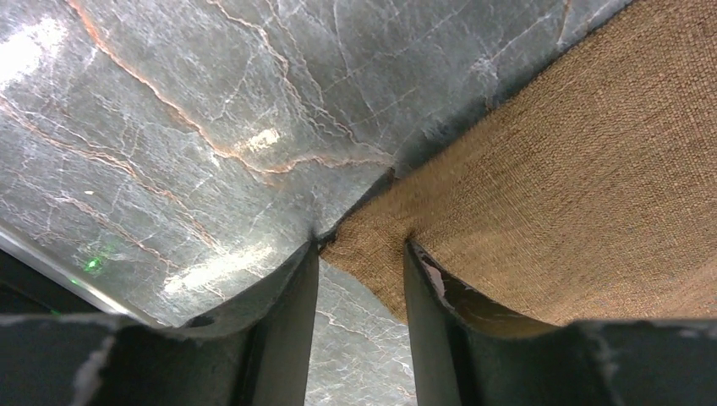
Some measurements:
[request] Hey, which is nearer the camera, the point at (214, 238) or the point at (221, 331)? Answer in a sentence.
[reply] The point at (221, 331) is in front.
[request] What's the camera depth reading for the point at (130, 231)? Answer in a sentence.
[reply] It's roughly 143 mm from the lens.
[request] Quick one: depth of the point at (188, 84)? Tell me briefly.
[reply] Maybe 105 mm.
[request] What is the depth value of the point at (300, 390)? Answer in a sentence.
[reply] It's about 103 mm away.
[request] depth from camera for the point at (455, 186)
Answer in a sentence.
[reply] The camera is 130 mm from the point at (455, 186).
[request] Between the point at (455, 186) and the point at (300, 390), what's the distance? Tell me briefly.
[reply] Around 82 mm, point to point.
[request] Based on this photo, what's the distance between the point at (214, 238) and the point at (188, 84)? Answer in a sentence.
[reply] I get 64 mm.
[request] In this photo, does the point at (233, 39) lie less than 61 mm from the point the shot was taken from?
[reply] No
